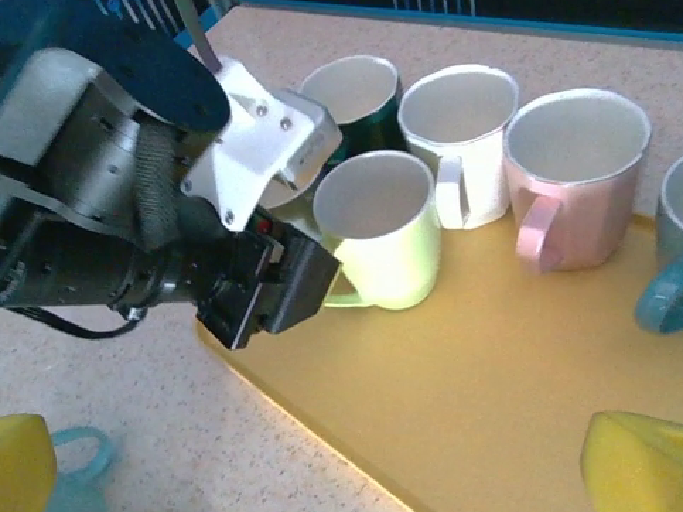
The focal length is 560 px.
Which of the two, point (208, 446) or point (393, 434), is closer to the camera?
point (393, 434)

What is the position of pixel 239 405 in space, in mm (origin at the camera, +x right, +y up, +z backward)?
(-78, -113, -422)

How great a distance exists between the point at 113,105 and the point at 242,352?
1.007 feet

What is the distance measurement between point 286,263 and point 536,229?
147 mm

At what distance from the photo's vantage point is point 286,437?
1.301ft

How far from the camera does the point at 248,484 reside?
384 millimetres

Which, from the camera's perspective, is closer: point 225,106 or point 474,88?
point 225,106

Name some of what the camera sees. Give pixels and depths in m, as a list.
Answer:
- yellow tray [516, 385]: 0.375 m

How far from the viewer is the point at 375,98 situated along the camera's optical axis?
434mm

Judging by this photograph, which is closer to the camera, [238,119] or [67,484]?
[238,119]

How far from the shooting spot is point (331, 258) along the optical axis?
31.8 centimetres

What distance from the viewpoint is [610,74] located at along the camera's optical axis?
532 millimetres

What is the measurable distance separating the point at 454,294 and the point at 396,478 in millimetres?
142

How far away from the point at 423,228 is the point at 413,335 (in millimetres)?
97

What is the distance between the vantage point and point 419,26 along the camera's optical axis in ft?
2.19

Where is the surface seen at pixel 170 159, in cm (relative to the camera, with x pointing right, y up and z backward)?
(-5.8, 3.3, -18.4)

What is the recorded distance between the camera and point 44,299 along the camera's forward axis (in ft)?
0.68

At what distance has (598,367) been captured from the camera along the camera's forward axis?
369 mm
